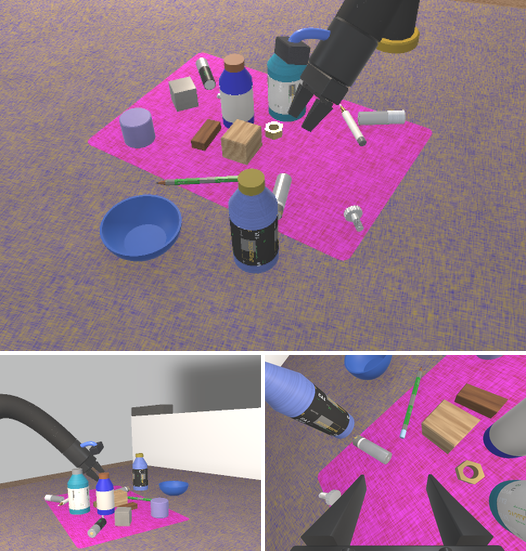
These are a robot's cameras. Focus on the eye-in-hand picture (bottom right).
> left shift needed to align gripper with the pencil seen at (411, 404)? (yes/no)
No
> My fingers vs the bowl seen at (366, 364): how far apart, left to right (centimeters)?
The left-right offset of the bowl seen at (366, 364) with respect to the end effector is 6.7 centimeters left.
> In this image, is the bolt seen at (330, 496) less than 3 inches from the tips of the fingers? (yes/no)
No
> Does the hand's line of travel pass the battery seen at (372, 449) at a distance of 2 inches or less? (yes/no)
Yes
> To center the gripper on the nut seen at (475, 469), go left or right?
In this image, the nut seen at (475, 469) sits on the gripper's right.
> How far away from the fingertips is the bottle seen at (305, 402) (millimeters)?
From the fingertips, the distance to the bottle seen at (305, 402) comes to 149 millimeters.
